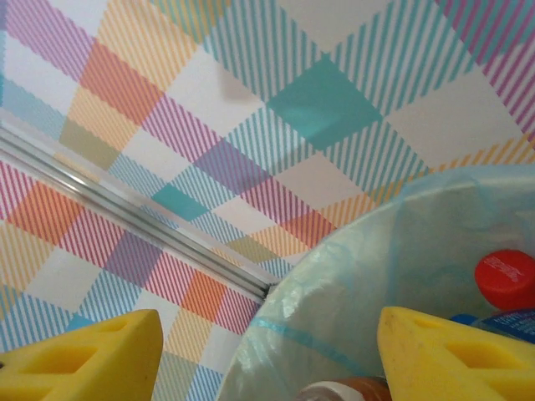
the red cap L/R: right
